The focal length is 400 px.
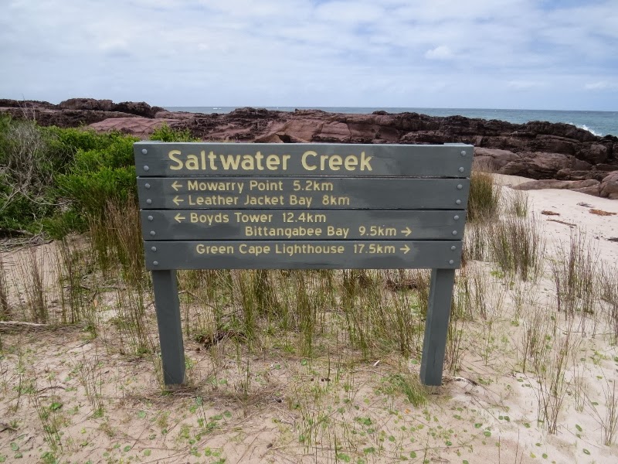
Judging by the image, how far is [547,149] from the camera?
1884 centimetres

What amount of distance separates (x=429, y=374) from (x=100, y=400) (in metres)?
2.10

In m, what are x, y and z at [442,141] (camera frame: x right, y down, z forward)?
(6.47, -4.37, 19.61)

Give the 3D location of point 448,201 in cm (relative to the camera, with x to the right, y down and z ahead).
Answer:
(82, -18, 238)

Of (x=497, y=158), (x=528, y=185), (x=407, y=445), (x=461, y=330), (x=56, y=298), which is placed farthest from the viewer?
(x=497, y=158)

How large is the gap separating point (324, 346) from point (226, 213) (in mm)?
1426

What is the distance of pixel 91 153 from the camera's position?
625 centimetres

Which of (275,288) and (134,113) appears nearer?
(275,288)

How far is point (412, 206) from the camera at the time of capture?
7.78 feet

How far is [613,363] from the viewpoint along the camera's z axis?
9.95 ft

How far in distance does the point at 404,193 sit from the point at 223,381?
1.73 meters

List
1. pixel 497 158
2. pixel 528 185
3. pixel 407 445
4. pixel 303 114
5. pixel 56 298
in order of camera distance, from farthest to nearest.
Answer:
pixel 303 114, pixel 497 158, pixel 528 185, pixel 56 298, pixel 407 445

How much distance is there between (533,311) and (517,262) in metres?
1.05

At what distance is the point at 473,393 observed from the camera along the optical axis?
2695mm

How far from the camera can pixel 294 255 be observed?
2404mm

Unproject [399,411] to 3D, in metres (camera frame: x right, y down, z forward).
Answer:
(0.56, 1.12, 2.51)

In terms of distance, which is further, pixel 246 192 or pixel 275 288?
pixel 275 288

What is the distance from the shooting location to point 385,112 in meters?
24.4

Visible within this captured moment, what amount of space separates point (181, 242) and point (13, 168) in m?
5.72

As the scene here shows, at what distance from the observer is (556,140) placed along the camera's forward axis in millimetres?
18969

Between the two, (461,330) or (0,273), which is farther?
(0,273)

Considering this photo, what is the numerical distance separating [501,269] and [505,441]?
112 inches

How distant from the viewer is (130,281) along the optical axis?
3979mm
